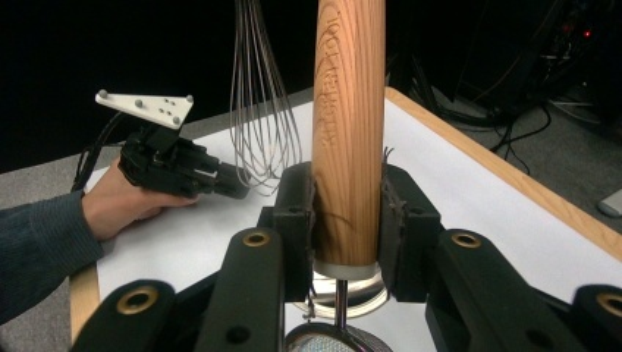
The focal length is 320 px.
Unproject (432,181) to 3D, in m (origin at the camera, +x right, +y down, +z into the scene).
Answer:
(0.166, 0.008, 0.435)

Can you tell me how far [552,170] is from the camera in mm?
1347

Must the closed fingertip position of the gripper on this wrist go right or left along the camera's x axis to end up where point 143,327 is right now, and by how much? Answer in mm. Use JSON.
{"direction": "left", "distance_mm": 36}

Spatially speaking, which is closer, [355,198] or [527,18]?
[355,198]

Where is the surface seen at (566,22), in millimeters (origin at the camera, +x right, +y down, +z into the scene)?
(1193, -711, 1473)

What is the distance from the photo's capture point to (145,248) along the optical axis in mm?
369

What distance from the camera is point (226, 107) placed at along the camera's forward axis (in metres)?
1.49

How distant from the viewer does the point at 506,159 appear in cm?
140.4

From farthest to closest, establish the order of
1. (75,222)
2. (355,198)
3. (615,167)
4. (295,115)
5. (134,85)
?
(615,167)
(134,85)
(295,115)
(75,222)
(355,198)

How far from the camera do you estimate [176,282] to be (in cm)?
33.8

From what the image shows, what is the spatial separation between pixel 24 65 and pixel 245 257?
1297mm

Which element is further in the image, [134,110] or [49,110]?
[49,110]

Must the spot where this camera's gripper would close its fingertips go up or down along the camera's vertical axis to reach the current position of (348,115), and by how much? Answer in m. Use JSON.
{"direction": "up", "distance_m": 0.024}

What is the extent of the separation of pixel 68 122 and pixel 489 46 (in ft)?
5.70

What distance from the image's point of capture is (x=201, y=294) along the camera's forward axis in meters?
0.07

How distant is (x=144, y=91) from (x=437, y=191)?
47.26 inches

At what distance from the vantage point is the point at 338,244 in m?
0.09

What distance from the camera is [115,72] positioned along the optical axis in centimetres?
113.3

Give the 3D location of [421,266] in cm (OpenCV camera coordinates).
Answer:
(2.7, 2.2, 7.8)

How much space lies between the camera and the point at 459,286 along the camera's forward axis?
0.06 metres

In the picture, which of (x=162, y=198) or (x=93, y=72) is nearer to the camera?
(x=162, y=198)

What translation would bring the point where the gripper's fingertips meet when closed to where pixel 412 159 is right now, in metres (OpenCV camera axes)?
(0.141, -0.031, 0.354)

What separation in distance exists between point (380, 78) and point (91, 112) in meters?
1.38

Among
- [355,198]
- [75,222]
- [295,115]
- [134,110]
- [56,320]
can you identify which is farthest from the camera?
[56,320]

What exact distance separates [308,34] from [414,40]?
490 mm

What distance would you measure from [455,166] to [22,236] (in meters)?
0.51

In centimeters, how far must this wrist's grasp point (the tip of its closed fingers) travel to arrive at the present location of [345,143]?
2.5
